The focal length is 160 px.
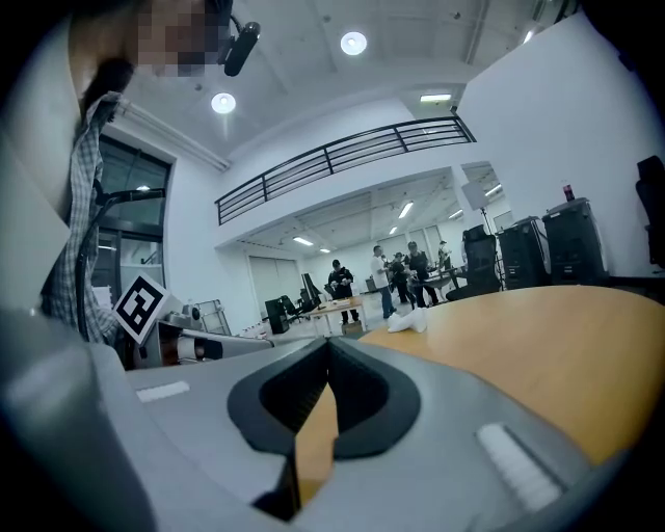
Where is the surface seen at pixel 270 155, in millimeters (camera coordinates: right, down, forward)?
(-1408, -2587, 3129)

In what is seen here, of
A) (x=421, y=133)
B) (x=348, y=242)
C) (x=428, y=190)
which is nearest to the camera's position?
(x=421, y=133)

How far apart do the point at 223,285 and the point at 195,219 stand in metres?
1.619

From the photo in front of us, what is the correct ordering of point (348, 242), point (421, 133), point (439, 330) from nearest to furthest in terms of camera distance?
point (439, 330) < point (421, 133) < point (348, 242)

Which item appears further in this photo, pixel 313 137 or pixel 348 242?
pixel 348 242

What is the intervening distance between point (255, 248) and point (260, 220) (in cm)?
170.9

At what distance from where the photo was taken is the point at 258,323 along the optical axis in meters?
3.808

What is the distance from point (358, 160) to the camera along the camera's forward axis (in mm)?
2762

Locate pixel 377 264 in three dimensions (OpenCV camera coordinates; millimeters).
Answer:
(1165, -8, 3759)

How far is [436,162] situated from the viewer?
7.275ft

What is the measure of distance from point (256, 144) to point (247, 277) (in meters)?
3.522

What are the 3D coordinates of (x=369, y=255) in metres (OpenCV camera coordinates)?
(1.331, -0.332, 5.243)

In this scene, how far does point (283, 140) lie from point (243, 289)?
3811mm

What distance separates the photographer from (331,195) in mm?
2655

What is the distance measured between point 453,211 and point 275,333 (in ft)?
22.579

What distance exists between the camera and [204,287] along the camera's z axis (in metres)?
2.725

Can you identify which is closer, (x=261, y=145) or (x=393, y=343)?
(x=393, y=343)

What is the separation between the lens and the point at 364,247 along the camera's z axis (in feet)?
17.320

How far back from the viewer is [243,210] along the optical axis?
3266 mm

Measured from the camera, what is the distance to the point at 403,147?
8.377ft

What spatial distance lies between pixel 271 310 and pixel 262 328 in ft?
1.872

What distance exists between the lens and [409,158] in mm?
2333

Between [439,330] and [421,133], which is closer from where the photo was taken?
[439,330]
